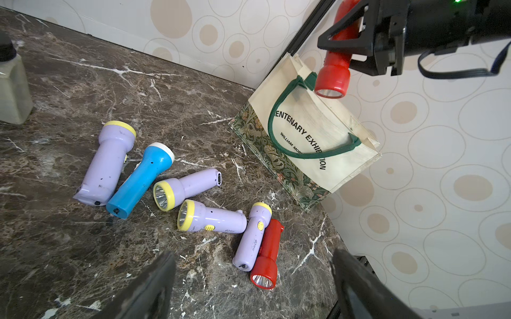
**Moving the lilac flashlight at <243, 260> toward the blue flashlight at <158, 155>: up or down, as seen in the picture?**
up

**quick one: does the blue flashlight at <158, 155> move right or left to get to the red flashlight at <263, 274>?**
right

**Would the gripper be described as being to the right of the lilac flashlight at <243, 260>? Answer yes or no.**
Yes.

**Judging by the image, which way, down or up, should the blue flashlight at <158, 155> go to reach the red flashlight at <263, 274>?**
down

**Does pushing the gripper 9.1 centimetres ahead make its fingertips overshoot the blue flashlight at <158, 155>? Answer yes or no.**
No.

